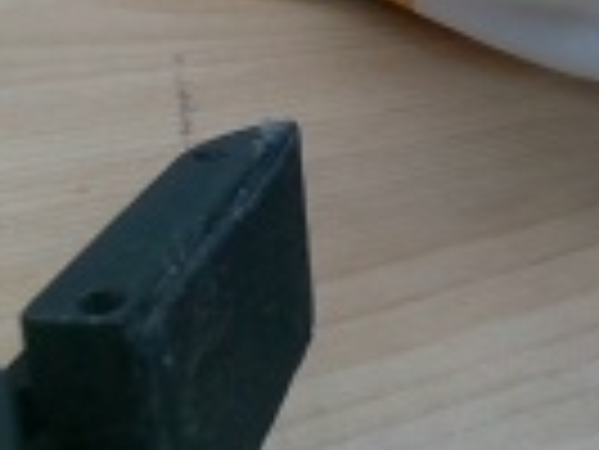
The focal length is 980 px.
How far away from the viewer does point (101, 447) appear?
75mm

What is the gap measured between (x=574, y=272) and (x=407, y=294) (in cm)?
3.8

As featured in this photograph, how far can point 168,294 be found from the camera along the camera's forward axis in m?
0.075

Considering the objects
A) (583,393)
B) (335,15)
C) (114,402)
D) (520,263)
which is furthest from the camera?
(335,15)

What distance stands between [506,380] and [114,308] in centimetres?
14.2

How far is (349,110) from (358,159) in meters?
0.017

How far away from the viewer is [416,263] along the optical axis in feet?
0.734

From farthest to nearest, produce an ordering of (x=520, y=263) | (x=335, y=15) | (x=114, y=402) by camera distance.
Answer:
(x=335, y=15)
(x=520, y=263)
(x=114, y=402)

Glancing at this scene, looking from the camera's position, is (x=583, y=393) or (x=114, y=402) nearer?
(x=114, y=402)

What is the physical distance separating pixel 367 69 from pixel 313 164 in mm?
35

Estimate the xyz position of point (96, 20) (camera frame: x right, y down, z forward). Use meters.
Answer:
(-0.053, -0.056, 0.282)

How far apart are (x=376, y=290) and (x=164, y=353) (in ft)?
0.489

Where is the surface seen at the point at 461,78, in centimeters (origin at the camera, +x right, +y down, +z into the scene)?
(4.3, -3.9, 25.8)

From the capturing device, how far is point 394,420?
20.1 cm

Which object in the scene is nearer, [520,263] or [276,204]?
[276,204]

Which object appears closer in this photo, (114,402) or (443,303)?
(114,402)

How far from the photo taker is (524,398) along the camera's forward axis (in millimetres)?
200

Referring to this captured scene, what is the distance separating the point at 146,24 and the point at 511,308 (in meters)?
0.131

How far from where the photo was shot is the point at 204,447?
0.081 m

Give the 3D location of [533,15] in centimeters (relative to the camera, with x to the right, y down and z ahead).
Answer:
(5.3, -4.7, 21.5)

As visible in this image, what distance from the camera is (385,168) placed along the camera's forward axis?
24.1cm

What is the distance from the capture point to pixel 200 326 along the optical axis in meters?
0.080

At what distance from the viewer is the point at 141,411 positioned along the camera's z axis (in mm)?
73
